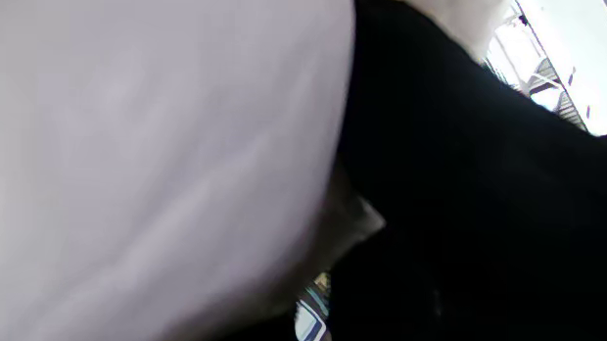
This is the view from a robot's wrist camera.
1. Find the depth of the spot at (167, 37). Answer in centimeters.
approximately 5.9 centimeters
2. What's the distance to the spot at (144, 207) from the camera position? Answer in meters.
approximately 0.063 meters
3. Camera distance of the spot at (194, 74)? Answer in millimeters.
approximately 62 millimeters
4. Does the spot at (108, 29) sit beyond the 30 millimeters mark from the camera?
yes
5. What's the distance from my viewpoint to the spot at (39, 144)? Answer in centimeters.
approximately 5.4 centimeters
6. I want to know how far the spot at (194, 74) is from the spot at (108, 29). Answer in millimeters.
approximately 11 millimeters
